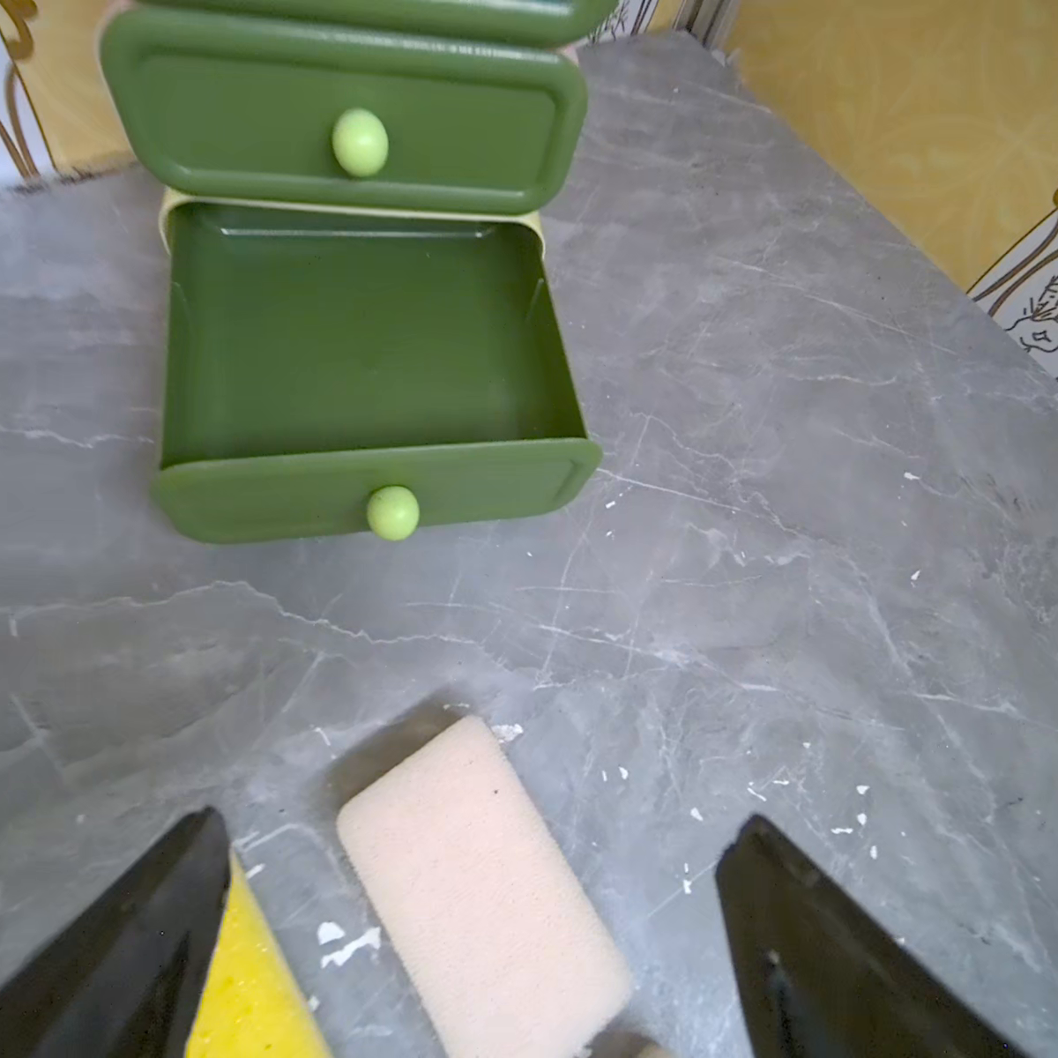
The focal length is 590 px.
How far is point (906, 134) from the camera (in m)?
0.513
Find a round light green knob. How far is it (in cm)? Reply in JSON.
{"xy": [356, 137], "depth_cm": 24.5}
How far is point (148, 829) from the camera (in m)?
0.239
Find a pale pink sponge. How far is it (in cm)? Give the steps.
Position in the image: (502, 945)
Edges: (399, 957), (564, 860)
Apparent size = √((564 - 399)² + (957 - 860)²) = 191 px
Actual size ≈ 7.1 cm
Depth = focal length × actual size / apparent size = 590 × 7.1 / 191 = 21.9 cm
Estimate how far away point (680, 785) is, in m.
0.278
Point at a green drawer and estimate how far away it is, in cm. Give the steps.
Position in the image: (233, 93)
Edges: (113, 94), (574, 145)
Apparent size = √((574 - 113)² + (145 - 94)²) = 464 px
Actual size ≈ 19.0 cm
Depth = focal length × actual size / apparent size = 590 × 19.0 / 464 = 24.2 cm
